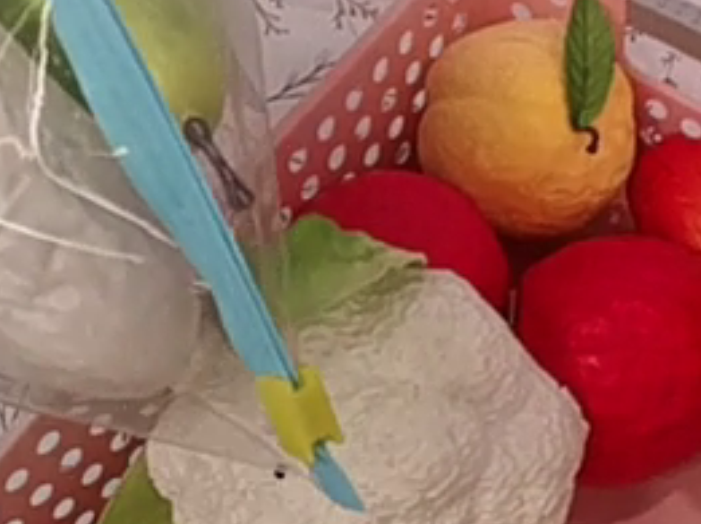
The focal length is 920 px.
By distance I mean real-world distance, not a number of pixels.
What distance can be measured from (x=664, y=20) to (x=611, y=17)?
0.020 m

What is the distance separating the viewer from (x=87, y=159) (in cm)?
14.9

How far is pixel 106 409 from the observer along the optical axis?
6.52 inches

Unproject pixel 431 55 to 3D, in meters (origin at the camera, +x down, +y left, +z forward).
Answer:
(-0.075, -0.030, 0.329)

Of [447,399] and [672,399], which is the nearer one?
[447,399]

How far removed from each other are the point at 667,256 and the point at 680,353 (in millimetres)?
34

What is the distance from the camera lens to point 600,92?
0.283 metres

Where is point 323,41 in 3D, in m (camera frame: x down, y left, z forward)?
(-0.101, 0.011, 0.414)

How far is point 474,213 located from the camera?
11.36 inches

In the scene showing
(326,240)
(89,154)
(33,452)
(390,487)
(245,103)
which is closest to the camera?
(89,154)

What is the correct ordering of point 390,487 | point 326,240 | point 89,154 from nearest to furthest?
point 89,154 < point 390,487 < point 326,240

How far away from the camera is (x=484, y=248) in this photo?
282mm

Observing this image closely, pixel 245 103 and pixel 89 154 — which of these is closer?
pixel 89 154

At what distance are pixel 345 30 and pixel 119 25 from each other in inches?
11.56

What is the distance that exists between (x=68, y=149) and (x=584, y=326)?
0.512 feet

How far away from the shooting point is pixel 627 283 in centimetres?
25.6

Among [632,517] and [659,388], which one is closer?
[659,388]

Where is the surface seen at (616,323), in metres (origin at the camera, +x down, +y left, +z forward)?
(0.016, -0.074, 0.249)

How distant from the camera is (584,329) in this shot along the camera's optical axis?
25.1 cm

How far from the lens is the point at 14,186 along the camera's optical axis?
14.6 cm

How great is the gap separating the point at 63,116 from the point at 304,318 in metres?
0.083

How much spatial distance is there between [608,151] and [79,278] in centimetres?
19.7

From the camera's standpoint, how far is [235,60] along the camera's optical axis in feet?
0.592
